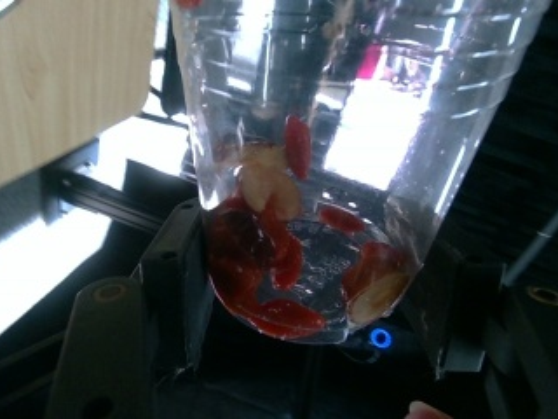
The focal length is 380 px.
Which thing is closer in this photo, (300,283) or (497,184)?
(300,283)

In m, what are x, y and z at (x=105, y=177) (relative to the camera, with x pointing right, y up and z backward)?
(-0.667, 0.124, -1.427)

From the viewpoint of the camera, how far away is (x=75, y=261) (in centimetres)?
138.4

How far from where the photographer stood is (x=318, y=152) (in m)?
0.065

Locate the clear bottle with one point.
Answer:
(332, 157)

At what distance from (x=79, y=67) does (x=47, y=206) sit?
1.028 meters

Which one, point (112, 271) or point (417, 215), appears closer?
point (417, 215)

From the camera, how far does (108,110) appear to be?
390 mm

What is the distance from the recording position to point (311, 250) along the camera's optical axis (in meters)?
0.075

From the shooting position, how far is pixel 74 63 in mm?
315

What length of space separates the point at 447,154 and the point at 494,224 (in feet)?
5.913

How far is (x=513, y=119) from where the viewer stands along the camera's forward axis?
1455 millimetres

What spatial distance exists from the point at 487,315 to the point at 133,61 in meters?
0.420

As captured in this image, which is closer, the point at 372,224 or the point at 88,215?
the point at 372,224

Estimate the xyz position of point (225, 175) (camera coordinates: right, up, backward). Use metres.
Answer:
(-0.010, 0.006, -0.071)

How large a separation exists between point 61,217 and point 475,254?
1.405 meters

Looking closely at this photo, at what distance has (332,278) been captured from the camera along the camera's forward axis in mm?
77

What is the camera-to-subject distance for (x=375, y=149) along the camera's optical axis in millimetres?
64
